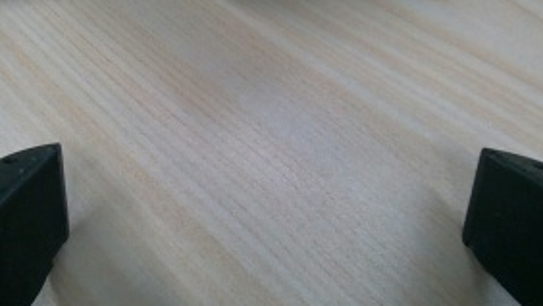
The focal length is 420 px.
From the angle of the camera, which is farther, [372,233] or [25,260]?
[372,233]

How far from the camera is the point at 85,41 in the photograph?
0.385 ft

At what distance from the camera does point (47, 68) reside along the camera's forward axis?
0.11 m

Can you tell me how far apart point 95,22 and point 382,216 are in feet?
0.32

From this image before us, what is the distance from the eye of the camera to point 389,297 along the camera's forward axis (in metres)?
0.10

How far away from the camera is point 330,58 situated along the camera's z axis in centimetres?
12.3

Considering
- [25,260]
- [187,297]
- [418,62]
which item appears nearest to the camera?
[25,260]

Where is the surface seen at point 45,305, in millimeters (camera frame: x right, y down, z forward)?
(-50, 34, 89)

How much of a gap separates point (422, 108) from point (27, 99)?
109mm

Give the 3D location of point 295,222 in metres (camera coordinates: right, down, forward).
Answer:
(0.005, 0.016, 0.103)

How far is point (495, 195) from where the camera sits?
3.25 inches

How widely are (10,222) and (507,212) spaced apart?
3.30 inches

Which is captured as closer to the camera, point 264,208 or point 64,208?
point 64,208

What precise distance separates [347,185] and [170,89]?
54mm

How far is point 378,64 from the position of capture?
12.4 cm

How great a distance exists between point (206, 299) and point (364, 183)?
0.155 feet

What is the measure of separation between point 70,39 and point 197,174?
58mm

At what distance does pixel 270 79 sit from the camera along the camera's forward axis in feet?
0.39

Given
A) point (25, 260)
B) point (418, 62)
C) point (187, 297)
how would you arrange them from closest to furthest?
point (25, 260) → point (187, 297) → point (418, 62)

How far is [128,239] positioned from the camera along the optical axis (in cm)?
9.7

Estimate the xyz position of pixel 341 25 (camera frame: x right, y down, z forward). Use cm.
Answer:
(2.1, -3.9, 12.8)

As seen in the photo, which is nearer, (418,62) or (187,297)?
(187,297)

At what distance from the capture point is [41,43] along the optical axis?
0.379 feet
